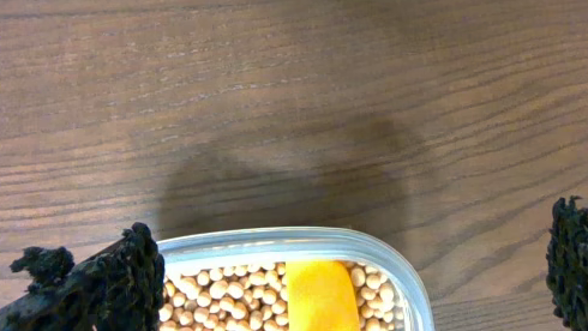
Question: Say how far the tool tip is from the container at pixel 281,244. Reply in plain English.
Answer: The container at pixel 281,244 sits 7.4 centimetres from the gripper's fingertips.

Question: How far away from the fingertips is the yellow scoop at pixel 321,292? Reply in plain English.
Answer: From the end effector fingertips to the yellow scoop at pixel 321,292 it is 8.7 centimetres.

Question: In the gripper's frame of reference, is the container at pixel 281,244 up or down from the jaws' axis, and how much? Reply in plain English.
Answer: The up/down move of the end effector in its own frame that lines it up with the container at pixel 281,244 is 4.5 centimetres down.

